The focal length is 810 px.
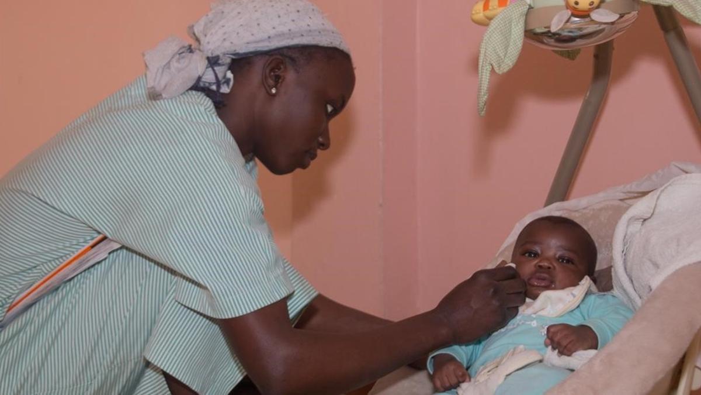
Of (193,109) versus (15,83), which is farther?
(15,83)

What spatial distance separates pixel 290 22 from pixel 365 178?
893 millimetres

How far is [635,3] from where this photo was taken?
1364 mm

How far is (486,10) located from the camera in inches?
57.3

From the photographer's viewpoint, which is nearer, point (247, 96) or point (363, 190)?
point (247, 96)

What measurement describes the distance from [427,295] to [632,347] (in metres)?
1.28

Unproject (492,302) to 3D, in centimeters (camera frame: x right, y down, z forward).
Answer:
(22, 16, 126)

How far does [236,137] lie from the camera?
4.16ft

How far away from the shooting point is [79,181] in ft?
3.77

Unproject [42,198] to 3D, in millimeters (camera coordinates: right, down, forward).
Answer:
(-436, 1, 1151)

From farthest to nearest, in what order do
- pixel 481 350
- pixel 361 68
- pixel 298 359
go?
1. pixel 361 68
2. pixel 481 350
3. pixel 298 359

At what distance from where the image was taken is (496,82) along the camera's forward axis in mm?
2033

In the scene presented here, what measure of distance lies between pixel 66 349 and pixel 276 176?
48.5 inches

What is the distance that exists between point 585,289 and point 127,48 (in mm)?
1497

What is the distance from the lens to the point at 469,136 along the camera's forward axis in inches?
82.7

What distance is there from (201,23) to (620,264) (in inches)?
32.5

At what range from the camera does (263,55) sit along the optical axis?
4.10 feet

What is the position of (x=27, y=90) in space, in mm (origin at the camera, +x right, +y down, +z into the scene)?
(-917, -304, 2307)

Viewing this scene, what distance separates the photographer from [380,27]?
203cm

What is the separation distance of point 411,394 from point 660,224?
0.52m

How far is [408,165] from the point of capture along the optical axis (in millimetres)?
2182

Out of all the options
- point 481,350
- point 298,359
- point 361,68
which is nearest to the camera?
point 298,359

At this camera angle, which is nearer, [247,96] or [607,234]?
[247,96]
